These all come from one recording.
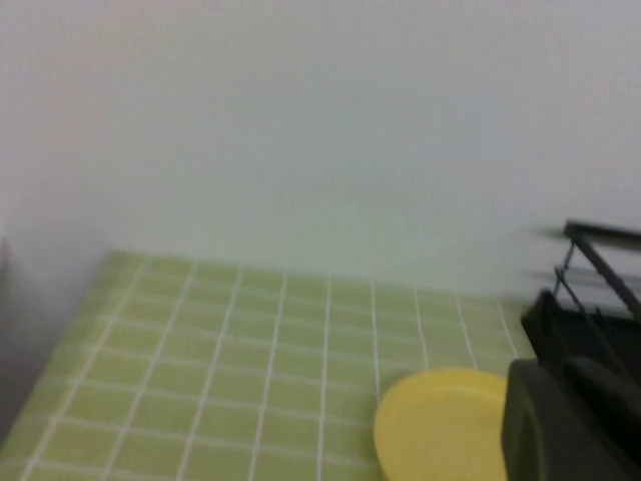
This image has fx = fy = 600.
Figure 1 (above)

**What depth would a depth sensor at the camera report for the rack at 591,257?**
57.8 centimeters

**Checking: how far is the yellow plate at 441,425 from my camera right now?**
52.1 centimeters

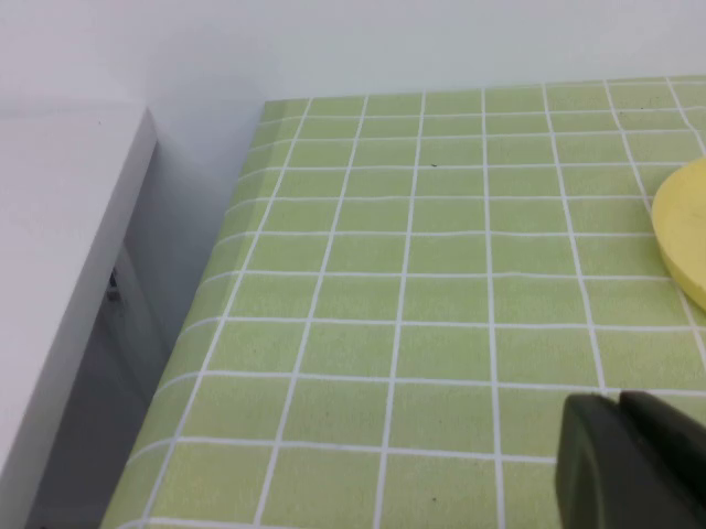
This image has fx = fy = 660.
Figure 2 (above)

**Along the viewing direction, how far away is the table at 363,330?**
37.0 centimeters

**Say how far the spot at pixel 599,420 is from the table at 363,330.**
27.4 centimeters

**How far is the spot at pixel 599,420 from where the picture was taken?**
9.8 centimeters

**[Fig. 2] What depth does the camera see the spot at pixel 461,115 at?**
55.0 centimeters

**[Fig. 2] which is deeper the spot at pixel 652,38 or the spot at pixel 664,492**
the spot at pixel 652,38

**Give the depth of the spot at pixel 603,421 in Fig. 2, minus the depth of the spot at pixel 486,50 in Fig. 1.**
-43.3 centimeters

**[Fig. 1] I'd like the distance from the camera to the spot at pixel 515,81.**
54.8 centimeters

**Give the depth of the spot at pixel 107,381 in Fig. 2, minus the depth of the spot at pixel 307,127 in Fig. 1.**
14.7 centimeters

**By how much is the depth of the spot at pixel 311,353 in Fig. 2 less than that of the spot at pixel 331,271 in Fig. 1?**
30.8 centimeters

